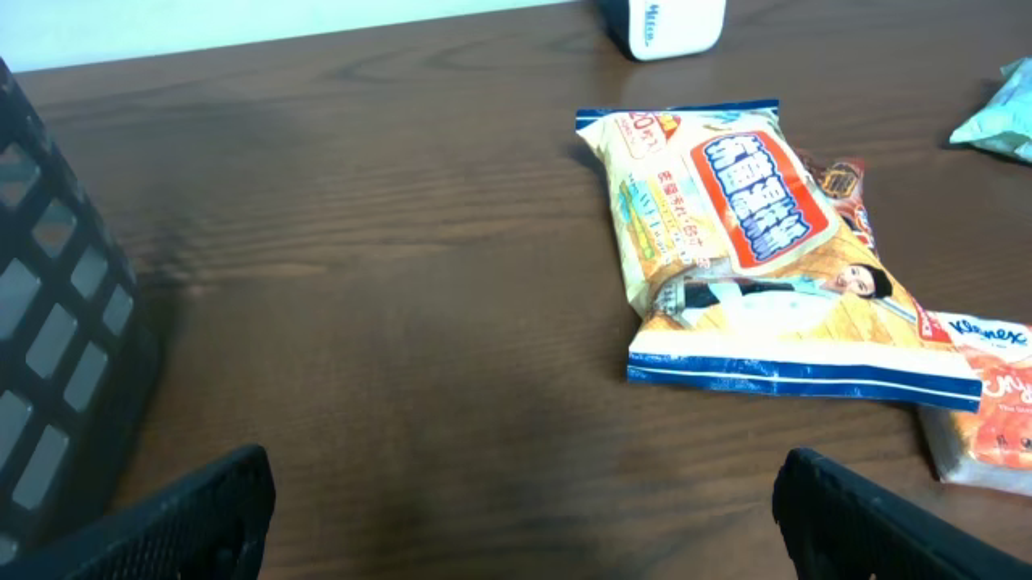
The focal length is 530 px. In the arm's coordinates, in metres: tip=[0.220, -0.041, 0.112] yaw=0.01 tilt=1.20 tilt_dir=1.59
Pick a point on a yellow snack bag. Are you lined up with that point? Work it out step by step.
Yellow snack bag: pixel (742, 242)
Going straight down, the gripper lands: below the image
Gap right in the image ≈ 0.105 m
Gap up in the image ≈ 0.148 m
Image right, in the arm's axes = (cos(yaw), sin(yaw)) = (cos(0.01), sin(0.01)) = (1.000, 0.010)
Image up, in the arm's axes = (-sin(yaw), cos(yaw)) = (-0.010, 1.000)
Move = gap right · image right + gap up · image up = 0.105 · (1.000, 0.010) + 0.148 · (-0.010, 1.000) = (0.104, 0.149) m
Target = tip + move = (0.220, -0.041) + (0.104, 0.149) = (0.324, 0.108) m
Distance to move = √(0.104² + 0.149²) = 0.182 m
Lined up (within 0.02 m)? 0.182 ≥ 0.02, so no
